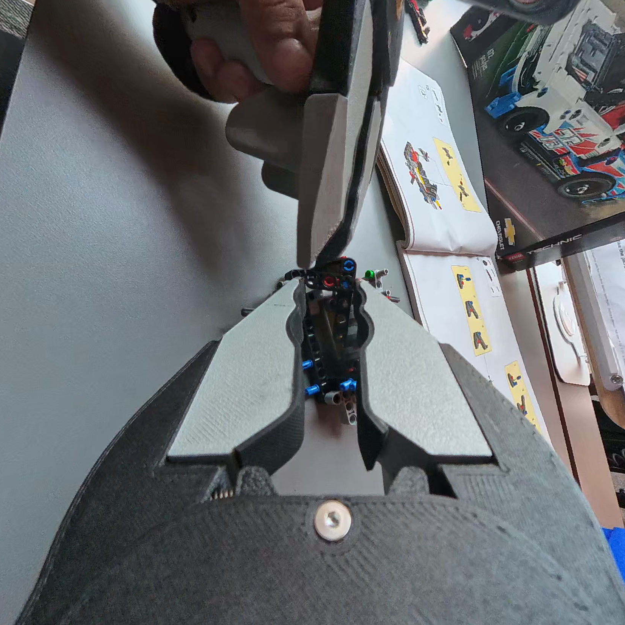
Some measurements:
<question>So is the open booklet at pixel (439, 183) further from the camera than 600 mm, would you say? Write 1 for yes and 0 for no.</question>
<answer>0</answer>
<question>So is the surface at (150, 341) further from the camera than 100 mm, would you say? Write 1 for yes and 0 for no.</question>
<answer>1</answer>
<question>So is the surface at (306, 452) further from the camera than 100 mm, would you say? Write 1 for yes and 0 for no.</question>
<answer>1</answer>
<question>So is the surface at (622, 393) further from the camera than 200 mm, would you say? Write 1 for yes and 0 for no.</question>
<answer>1</answer>
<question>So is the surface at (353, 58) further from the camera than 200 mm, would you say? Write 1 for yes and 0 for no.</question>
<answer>0</answer>
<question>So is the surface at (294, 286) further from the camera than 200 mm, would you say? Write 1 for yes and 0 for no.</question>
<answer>0</answer>
